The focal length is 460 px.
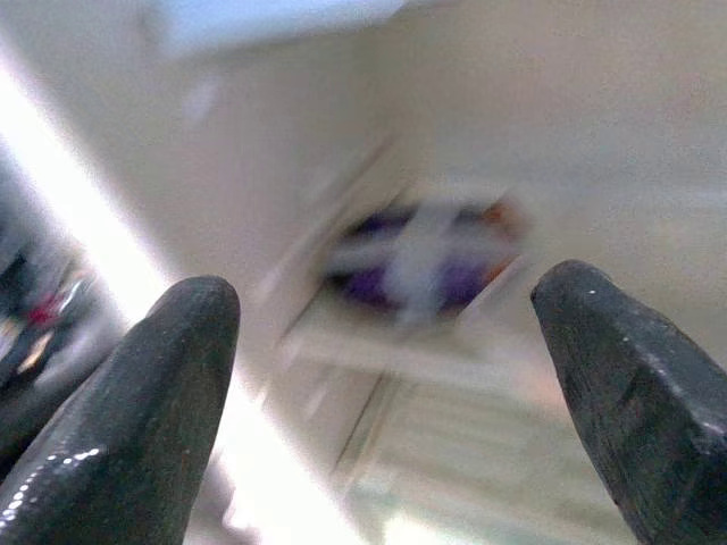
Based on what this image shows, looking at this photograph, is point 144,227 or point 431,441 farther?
point 431,441

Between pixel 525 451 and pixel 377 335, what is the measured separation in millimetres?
188

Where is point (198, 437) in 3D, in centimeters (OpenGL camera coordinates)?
(-2.7, -2.8, -7.6)

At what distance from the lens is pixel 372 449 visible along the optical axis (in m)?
0.415

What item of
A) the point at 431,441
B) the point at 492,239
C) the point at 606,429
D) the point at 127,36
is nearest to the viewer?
the point at 606,429

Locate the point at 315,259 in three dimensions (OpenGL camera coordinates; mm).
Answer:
(-37, 6, -359)

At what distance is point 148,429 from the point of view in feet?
0.193

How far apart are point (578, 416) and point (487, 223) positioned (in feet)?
0.852

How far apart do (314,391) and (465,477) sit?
14.4 cm

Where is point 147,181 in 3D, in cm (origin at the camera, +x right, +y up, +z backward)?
(-11.1, 4.4, -23.7)

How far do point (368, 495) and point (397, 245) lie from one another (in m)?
0.222

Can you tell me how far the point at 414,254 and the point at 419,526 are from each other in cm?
23.8

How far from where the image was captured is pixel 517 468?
0.374 meters

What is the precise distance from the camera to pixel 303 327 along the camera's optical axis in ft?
1.063

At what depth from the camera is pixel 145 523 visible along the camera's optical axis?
6.2 centimetres

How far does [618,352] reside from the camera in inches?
2.79

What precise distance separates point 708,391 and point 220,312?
77mm

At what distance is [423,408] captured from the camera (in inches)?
17.15

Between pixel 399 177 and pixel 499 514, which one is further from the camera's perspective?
pixel 399 177

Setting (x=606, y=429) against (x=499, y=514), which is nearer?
(x=606, y=429)

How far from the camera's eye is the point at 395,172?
44.8cm

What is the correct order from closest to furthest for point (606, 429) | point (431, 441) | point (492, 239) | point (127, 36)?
point (606, 429), point (127, 36), point (492, 239), point (431, 441)

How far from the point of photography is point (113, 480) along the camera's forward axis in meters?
0.054
